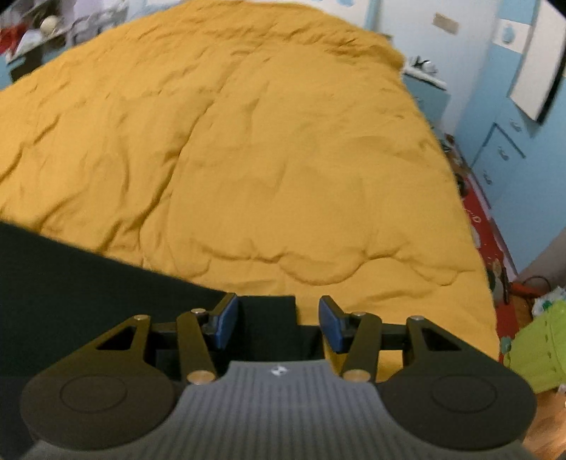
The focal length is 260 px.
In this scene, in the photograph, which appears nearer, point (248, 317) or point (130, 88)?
point (248, 317)

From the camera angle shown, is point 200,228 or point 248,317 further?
point 200,228

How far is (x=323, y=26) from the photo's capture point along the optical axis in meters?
0.803

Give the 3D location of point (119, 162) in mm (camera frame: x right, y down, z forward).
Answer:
(-180, -84, 253)

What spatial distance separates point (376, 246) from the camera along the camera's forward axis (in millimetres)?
202

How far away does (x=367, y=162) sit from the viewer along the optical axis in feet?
0.916

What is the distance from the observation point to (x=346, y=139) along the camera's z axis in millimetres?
306

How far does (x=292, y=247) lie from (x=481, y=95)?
5.838ft

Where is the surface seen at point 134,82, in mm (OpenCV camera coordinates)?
(-318, -342, 449)

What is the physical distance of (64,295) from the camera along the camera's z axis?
0.470 ft

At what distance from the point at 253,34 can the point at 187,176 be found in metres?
0.901

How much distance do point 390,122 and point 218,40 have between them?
0.737m

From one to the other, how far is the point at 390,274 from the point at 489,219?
1.344 m

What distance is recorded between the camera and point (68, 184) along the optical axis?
0.738ft

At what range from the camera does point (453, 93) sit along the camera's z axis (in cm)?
128.1

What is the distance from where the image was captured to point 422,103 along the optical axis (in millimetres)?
1079

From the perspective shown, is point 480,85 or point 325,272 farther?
point 480,85

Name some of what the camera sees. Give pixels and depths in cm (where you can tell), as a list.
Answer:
- red rug (485, 226): 104.0 cm
- green bag (537, 343)
- yellow duvet (283, 159): 26.8 cm
